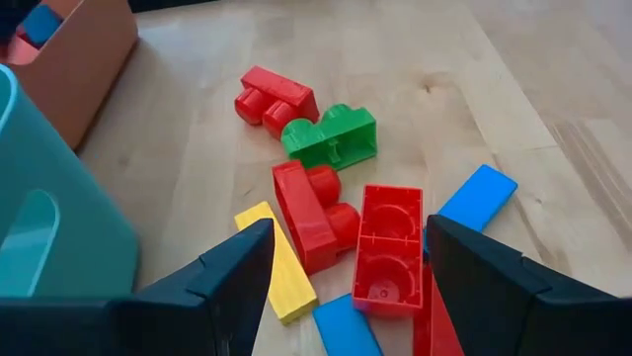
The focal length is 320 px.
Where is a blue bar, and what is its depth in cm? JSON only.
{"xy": [472, 207], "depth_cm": 18.8}
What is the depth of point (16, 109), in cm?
11.9
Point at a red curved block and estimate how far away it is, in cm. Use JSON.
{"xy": [387, 280], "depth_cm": 16.0}
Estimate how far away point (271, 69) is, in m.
0.313
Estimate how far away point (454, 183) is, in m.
0.215
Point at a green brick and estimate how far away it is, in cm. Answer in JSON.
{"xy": [334, 142], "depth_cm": 21.4}
